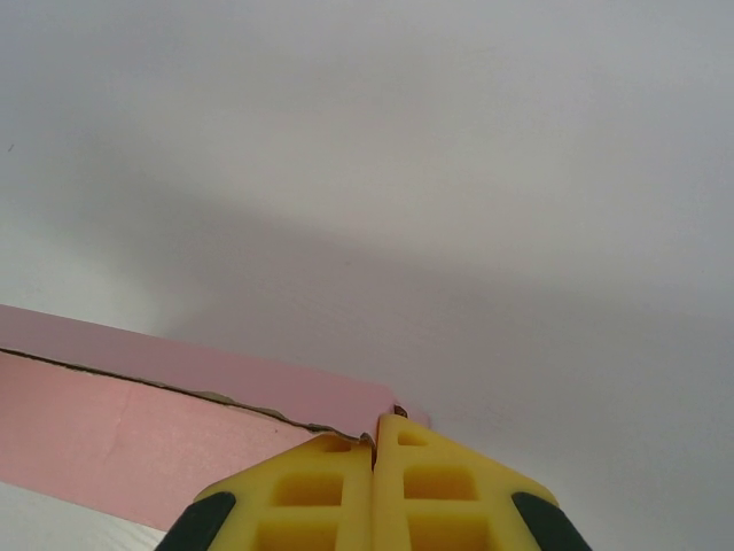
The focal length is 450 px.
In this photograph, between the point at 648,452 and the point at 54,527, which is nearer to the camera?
the point at 648,452

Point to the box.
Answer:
(137, 442)

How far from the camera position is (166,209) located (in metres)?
0.27

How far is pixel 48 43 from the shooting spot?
35.5 cm

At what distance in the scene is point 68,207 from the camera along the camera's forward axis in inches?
11.43

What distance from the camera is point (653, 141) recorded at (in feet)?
0.76

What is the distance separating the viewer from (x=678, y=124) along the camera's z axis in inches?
9.14

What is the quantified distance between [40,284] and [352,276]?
0.20m

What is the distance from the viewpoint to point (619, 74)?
9.82 inches

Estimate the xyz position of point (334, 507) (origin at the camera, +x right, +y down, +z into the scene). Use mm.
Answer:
(-5, 32, 61)

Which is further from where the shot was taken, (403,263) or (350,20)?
(350,20)

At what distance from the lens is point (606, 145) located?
0.773ft

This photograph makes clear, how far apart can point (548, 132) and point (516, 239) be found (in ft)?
0.22

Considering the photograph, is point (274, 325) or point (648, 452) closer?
point (648, 452)

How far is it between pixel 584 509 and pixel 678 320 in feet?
0.30

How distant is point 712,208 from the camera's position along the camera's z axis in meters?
0.21

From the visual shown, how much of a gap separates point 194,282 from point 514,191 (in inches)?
7.19

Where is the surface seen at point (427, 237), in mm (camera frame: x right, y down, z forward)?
(30, -20, 236)
